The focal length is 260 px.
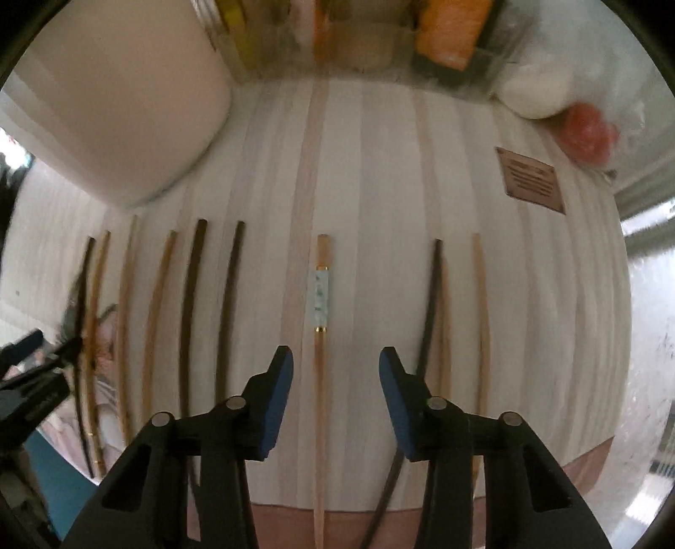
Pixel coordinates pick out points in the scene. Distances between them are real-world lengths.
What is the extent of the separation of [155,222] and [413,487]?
0.259 meters

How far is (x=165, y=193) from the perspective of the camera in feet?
0.535

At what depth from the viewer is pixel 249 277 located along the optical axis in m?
0.151

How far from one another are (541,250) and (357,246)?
0.446 ft

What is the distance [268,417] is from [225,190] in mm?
151

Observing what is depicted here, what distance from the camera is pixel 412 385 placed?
0.089 meters

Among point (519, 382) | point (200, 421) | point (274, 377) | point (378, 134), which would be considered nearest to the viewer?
point (200, 421)

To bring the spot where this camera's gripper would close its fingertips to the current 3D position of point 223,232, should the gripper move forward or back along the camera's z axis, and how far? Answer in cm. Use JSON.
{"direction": "forward", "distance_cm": 2.8}

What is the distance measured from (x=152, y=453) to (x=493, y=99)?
1.102 feet

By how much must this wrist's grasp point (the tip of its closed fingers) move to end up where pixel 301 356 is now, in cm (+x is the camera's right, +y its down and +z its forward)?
(-2.1, 0.0, 1.3)

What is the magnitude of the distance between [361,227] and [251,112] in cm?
14.2

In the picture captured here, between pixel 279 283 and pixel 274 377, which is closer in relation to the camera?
pixel 274 377

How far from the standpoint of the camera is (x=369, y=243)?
0.497 feet

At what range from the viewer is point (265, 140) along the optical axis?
6.54 inches

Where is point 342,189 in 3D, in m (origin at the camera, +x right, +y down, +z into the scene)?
(0.003, -0.064, 0.157)

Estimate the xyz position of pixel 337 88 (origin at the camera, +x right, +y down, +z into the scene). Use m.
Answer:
(-0.001, -0.171, 0.172)

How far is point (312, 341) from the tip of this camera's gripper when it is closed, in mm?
23

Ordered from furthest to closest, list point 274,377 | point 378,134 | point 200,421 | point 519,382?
point 378,134 → point 519,382 → point 274,377 → point 200,421

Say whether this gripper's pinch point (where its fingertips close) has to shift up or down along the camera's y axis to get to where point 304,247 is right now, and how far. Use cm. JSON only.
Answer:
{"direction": "up", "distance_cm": 6.3}

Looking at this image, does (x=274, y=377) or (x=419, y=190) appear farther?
(x=419, y=190)

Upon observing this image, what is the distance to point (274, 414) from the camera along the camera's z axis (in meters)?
0.082

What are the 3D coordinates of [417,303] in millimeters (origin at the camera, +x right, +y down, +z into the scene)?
(45, 7, 145)

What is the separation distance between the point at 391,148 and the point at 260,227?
0.343 ft

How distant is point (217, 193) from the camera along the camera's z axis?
0.161 meters

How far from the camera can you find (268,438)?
0.070 meters

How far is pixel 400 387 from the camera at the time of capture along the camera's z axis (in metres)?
0.089

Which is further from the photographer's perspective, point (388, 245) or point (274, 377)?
point (388, 245)
